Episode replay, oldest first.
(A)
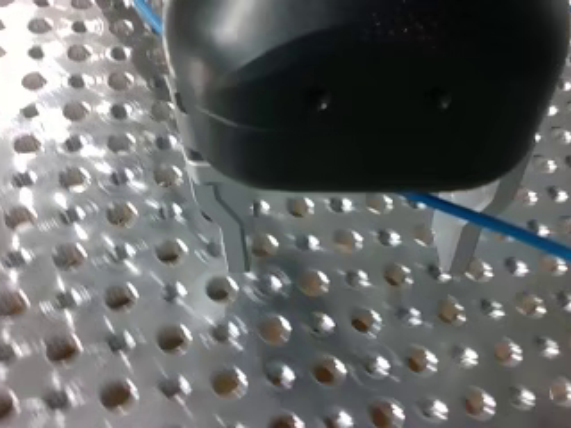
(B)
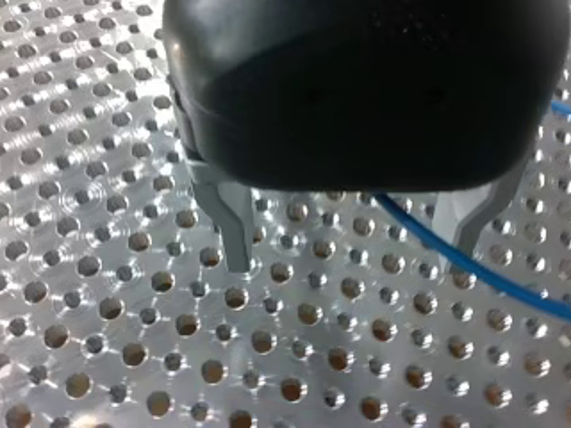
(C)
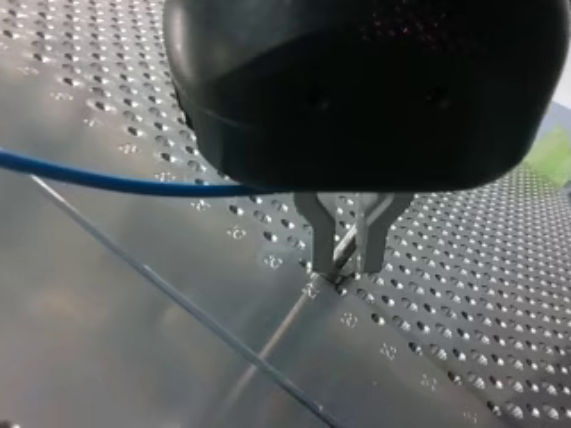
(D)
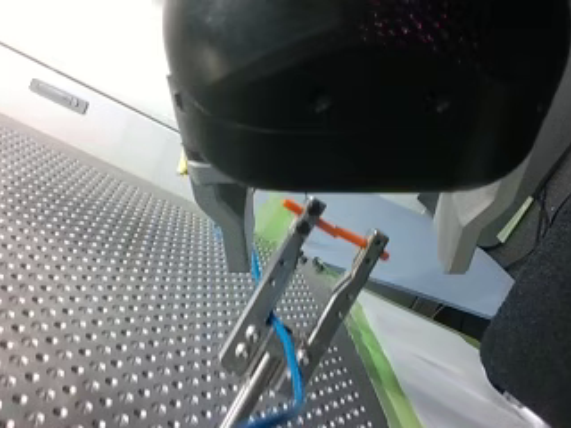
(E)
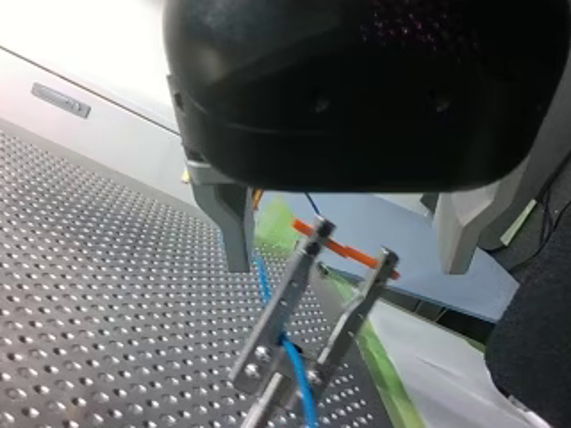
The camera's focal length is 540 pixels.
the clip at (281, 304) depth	174 millimeters
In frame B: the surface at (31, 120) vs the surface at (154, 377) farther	the surface at (31, 120)
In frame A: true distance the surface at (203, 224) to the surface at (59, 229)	42 millimeters
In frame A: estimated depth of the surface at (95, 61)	203 millimeters
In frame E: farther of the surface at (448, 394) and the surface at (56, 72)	the surface at (56, 72)
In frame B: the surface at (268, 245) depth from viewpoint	216 millimeters
